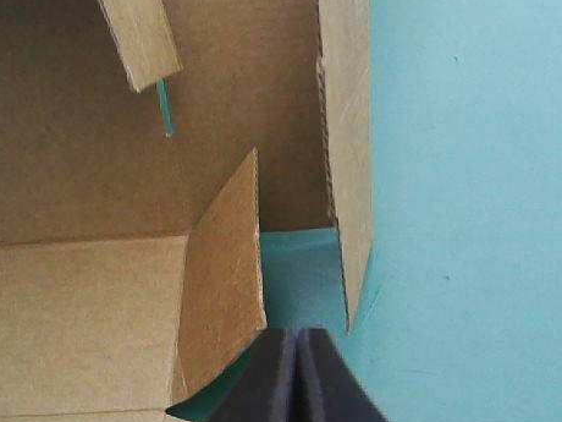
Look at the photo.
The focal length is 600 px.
(1) Depth to the spot at pixel (x=535, y=312), please. In centimeters, please. A rough figure will do. Say it as you would aloud.
Solution: thirty-one centimetres
(2) Give me the depth of the spot at pixel (x=428, y=371). In centimeters, please. A rough figure will do. Say it as you would aloud.
Solution: thirty centimetres
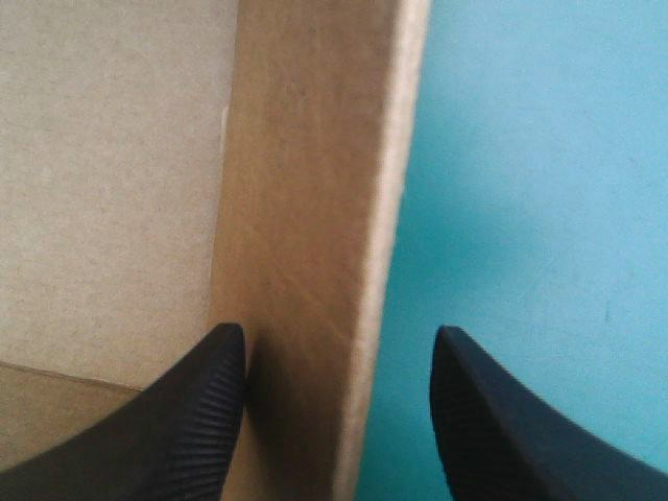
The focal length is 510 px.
(3) Depth to the spot at pixel (x=599, y=328), please. In centimeters, please. A rough figure will do. Say it as you would aloud.
Solution: eighteen centimetres
(4) Give me the depth of the spot at pixel (x=376, y=377). In centimeters, please. A rough figure will do. Say it as you would aloud.
Solution: nineteen centimetres
